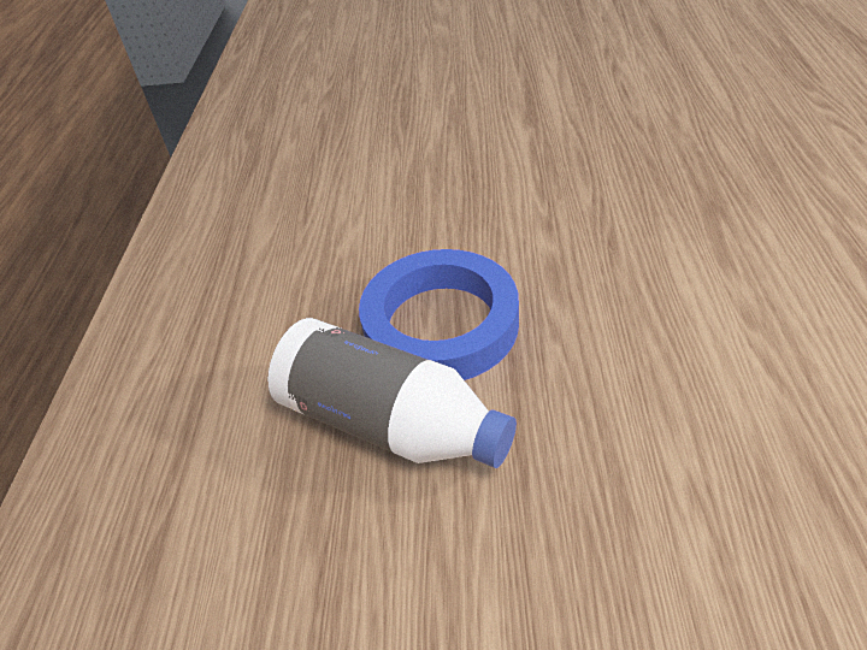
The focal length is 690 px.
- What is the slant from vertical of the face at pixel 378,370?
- 83°
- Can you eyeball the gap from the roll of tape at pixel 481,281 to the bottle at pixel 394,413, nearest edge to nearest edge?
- 6 mm
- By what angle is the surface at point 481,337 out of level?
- 0°
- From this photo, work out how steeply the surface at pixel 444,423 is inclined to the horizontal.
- 46°
